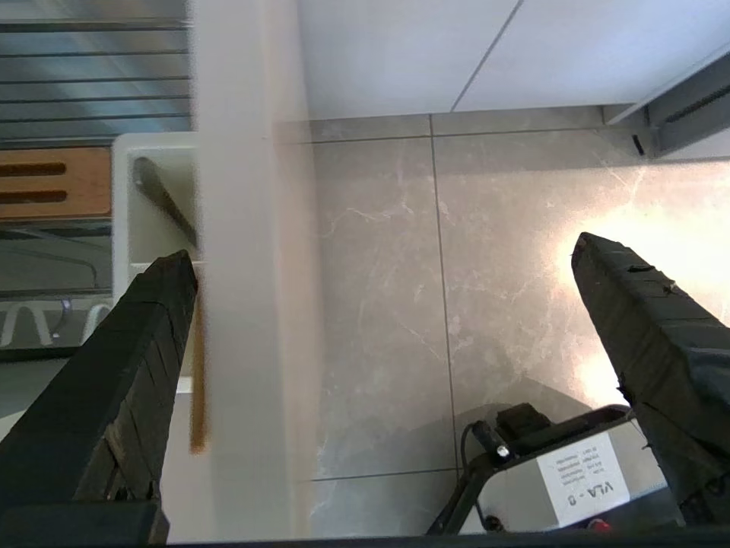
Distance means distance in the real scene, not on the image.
how far is it the spot at pixel (x=344, y=363) to the spot at pixel (x=648, y=473)
0.471 metres
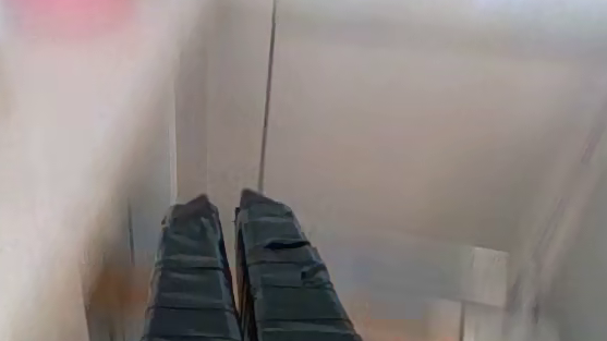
how far is it the spot at pixel (x=17, y=190) to the spot at pixel (x=423, y=221)
0.567 metres
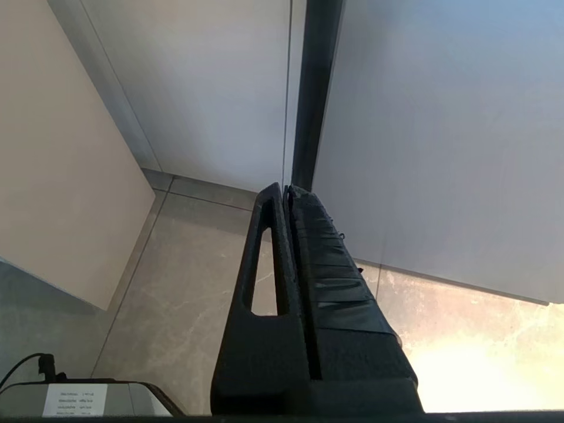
how far is it the spot at pixel (x=62, y=86) to the spot at pixel (x=57, y=235)
0.234 metres
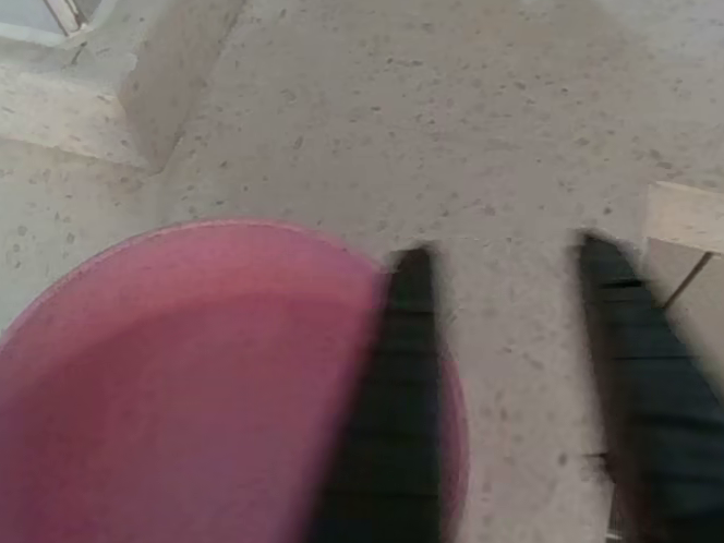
how far is it the spot at pixel (x=225, y=106) to the spot at pixel (x=177, y=68)
0.023 metres
